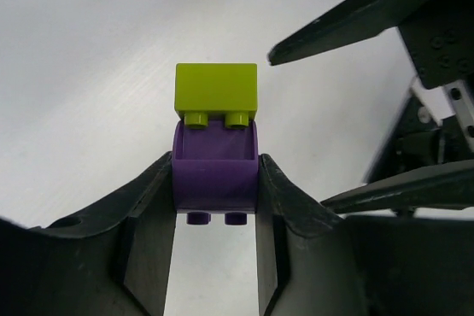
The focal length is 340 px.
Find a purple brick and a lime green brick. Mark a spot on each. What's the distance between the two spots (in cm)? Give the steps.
Purple brick: at (213, 182), depth ≈ 12.0 cm
Lime green brick: at (216, 90), depth ≈ 12.5 cm
Offset across the image ≈ 3.3 cm
Depth offset = 12.5 - 12.0 = 0.5 cm
Total distance = √(offset across the image² + depth offset²) = √(3.3² + 0.5²) = 3.3 cm
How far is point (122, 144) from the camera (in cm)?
33.6
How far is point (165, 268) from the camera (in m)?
0.114
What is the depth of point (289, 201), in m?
0.090
